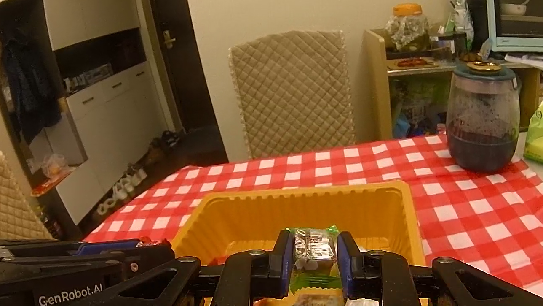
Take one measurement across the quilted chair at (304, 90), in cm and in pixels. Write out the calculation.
Physical size: about 42.6 cm
Endpoints: (237, 100), (350, 84)
Apparent size = sqrt((350 - 237)^2 + (100 - 84)^2) = 114 px
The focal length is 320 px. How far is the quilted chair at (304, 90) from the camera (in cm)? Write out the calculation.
Distance from the camera = focal length * physical size / apparent size = 320 * 42.6 / 114 = 119.6 cm
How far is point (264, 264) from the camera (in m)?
0.10
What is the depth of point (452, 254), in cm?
33.3
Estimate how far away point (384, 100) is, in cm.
104.9
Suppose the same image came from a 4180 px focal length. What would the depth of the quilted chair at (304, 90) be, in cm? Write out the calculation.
Distance from the camera = focal length * physical size / apparent size = 4180 * 42.6 / 114 = 1562.0 cm
